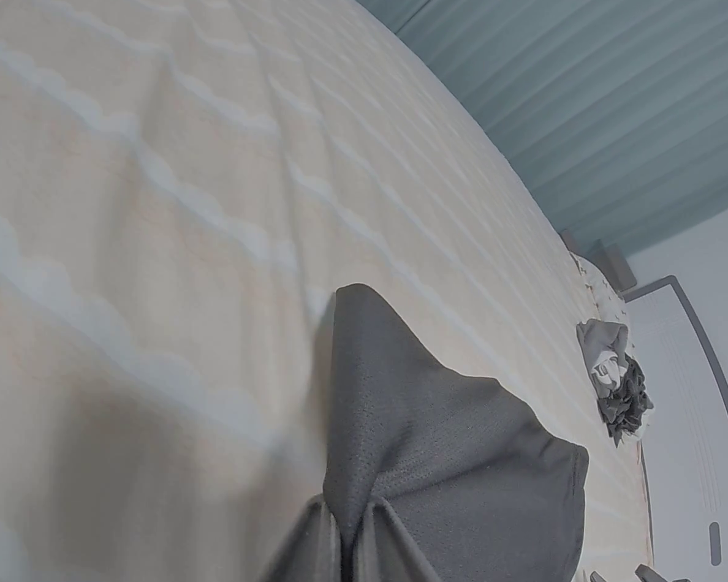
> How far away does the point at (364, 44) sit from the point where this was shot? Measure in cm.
53.7 centimetres
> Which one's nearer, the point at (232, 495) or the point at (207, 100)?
the point at (232, 495)
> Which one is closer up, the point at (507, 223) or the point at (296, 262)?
the point at (296, 262)
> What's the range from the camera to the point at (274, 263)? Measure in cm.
15.3 centimetres
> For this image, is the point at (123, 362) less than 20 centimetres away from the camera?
yep
